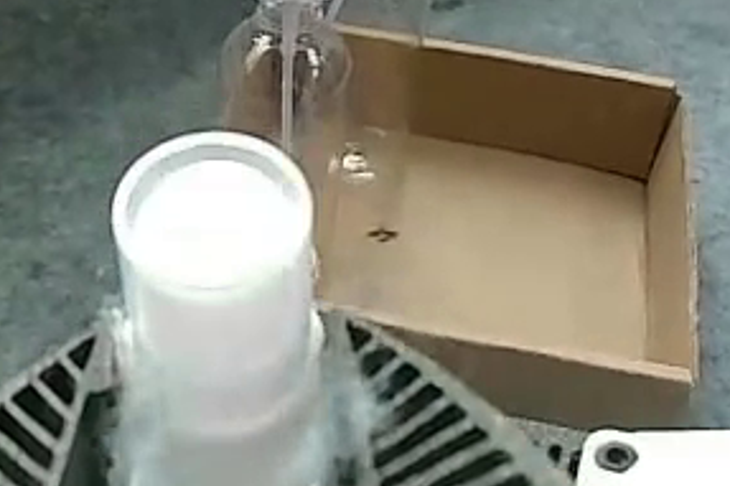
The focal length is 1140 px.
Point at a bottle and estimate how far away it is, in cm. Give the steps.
Location: (209, 354)
Edge pixels: (113, 437), (347, 430)
Size in pixels = sqrt((347 - 113)^2 + (437 - 430)^2) = 234 px
Actual size: about 2.4 cm
Depth = focal length * actual size / size in pixels = 1140 * 2.4 / 234 = 11.7 cm
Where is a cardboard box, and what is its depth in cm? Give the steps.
Location: (537, 260)
Edge pixels: (331, 213), (694, 255)
Size in pixels = sqrt((694 - 331)^2 + (255 - 213)^2) = 365 px
Actual size: about 12.4 cm
Depth = focal length * actual size / size in pixels = 1140 * 12.4 / 365 = 38.7 cm
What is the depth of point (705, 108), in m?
0.474
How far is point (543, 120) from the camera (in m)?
0.435
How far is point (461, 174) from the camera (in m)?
0.435
